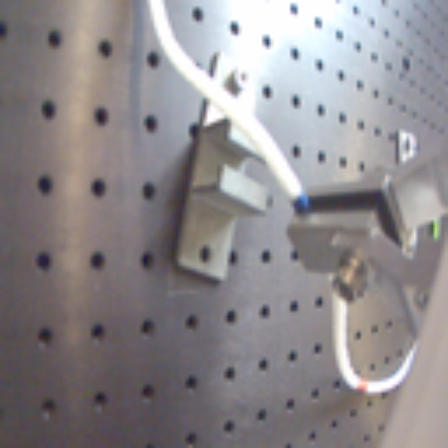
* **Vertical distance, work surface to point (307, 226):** 74mm.
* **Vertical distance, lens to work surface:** 160mm.
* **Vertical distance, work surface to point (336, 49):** 0mm.
